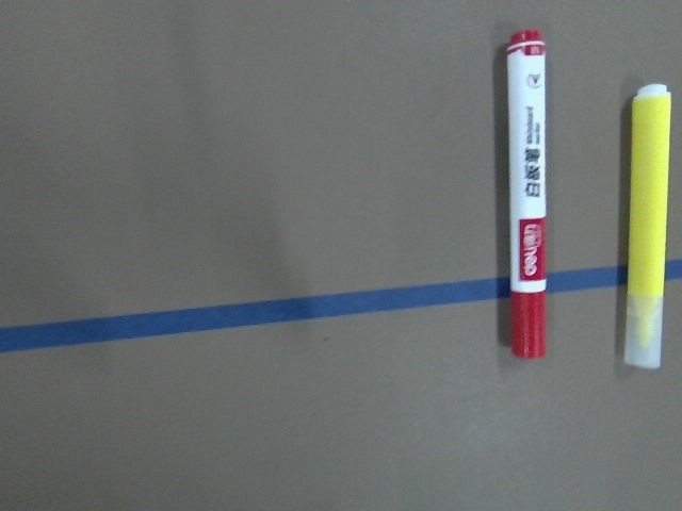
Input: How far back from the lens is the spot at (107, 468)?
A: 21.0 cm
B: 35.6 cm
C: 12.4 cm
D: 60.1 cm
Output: A
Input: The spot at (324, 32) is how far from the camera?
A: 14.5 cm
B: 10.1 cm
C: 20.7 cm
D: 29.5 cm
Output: C
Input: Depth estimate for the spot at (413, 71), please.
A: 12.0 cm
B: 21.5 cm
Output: B
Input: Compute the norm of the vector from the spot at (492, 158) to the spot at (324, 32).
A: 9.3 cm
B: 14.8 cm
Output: A
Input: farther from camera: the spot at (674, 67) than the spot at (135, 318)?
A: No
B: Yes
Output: B
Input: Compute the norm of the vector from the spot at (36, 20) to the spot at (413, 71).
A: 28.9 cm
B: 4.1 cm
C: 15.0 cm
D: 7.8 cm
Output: C
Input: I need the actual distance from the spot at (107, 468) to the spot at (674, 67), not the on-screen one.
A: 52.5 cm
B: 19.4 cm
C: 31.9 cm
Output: C
